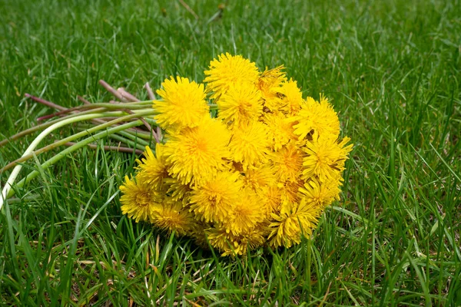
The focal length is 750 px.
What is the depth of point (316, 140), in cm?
49.0
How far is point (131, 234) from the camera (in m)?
0.51
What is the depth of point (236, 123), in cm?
48.6
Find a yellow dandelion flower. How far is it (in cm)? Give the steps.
Location: (197, 151)
Endpoints: (172, 176), (224, 126)
Span in pixels = sqrt((224 - 172)^2 + (176 - 126)^2) = 72 px
Real span: about 4.5 cm
Distance from the camera = focal length * real span / span in pixels = 750 * 4.5 / 72 = 46.9 cm
